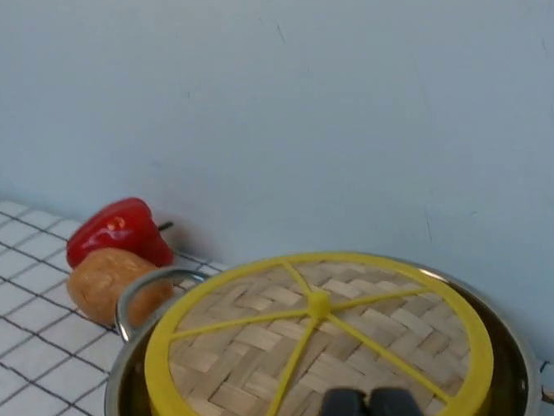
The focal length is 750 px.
Seen from the camera, point (429, 120) lies at a depth of 56.2 centimetres.
Weighing point (115, 154) against point (514, 82) for camera distance, the nearer is point (514, 82).
The z-distance from the camera to point (402, 105) is 56.8 centimetres.
The camera sees point (433, 124) at a depth of 56.1 centimetres.
Measured from the camera, point (185, 25) is 64.9 centimetres away.
Point (541, 321) appears at a camera distance of 58.2 centimetres.
The 3D distance between point (185, 25) and point (514, 82) comes to 28.4 centimetres.
